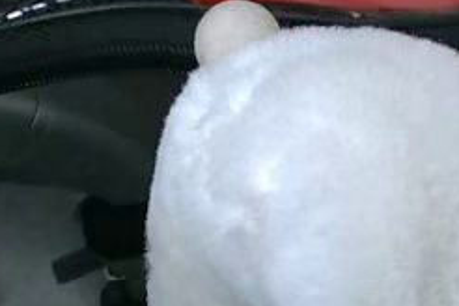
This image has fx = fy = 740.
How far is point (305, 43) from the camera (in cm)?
9.0
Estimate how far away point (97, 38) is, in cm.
18.6
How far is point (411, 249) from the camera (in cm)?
7.3
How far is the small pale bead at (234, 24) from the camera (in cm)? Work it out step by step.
True size ≈ 1.1 cm
Edge pixels: (194, 44), (263, 10)
Size in the image = √((263 − 194)² + (44 − 10)²) = 77 px
Depth = focal length × true size / size in the image = 740 × 1.1 / 77 = 10.6 cm
